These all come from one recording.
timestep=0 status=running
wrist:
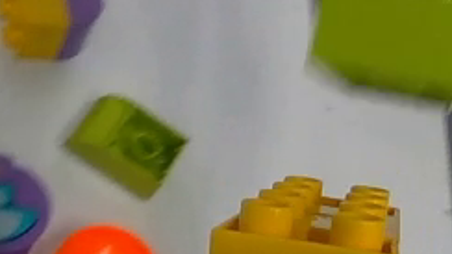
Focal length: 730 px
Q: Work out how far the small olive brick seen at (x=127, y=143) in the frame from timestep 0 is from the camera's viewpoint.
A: 0.338 m
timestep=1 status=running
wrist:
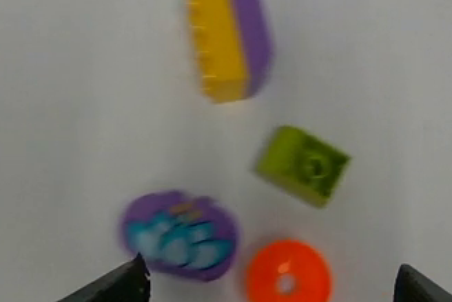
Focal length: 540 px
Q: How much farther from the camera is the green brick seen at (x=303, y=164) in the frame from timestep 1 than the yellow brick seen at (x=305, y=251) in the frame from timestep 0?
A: 0.192 m
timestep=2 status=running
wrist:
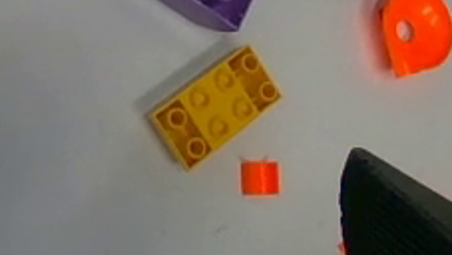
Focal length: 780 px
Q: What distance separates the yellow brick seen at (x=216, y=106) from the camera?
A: 0.363 m
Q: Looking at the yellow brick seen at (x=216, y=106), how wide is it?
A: 0.033 m
